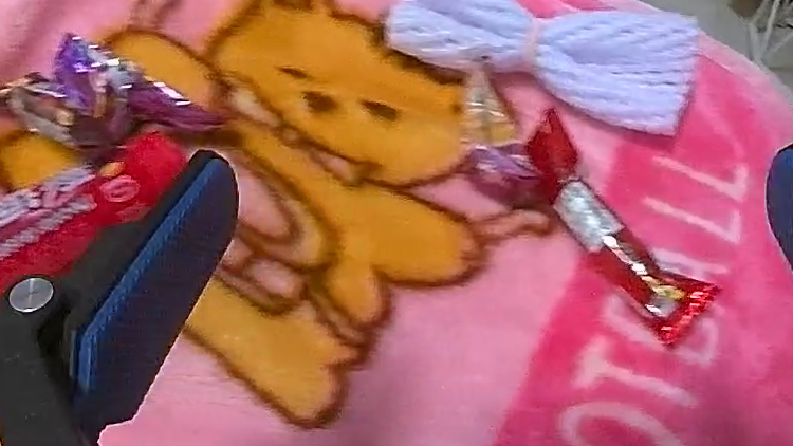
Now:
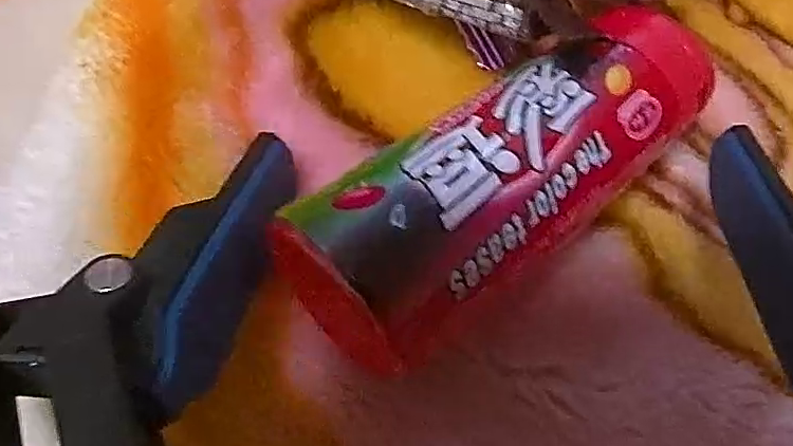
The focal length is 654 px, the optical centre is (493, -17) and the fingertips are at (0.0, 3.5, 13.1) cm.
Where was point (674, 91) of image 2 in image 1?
[152, 179]
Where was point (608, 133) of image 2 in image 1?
[94, 198]
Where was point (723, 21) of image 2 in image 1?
[276, 142]
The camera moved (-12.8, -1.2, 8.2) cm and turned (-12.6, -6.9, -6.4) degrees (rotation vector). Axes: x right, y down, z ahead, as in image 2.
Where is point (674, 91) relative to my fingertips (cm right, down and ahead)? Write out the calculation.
In image 1: (152, 179)
Lens distortion: too large to triangulate
Depth ≈ 12.5 cm
Right of the camera ≈ 3.6 cm
Down from the camera ≈ 2.2 cm
From the fingertips = (right, down, depth) − fingertips = (3.6, 2.2, 12.5) − (0.0, 3.5, 13.1) = (3.6, -1.3, -0.6) cm
Would the fingertips close on that exact spot? maybe
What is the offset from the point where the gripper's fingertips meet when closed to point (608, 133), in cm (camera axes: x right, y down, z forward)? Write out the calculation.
In image 1: (94, 198)
Lens distortion: too large to triangulate
Depth ≈ 11.1 cm
Right of the camera = (x − centre x) × depth ÷ focal length = (608 − 493) × 11.1 ÷ 654 = 2.0 cm
Down from the camera = (y − centre y) × depth ÷ focal length = (133 − (-17)) × 11.1 ÷ 654 = 2.5 cm
From the fingertips = (right, down, depth) − fingertips = (2.0, 2.5, 11.1) − (0.0, 3.5, 13.1) = (2.0, -1.0, -2.0) cm
Would the fingertips close on that exact spot? maybe
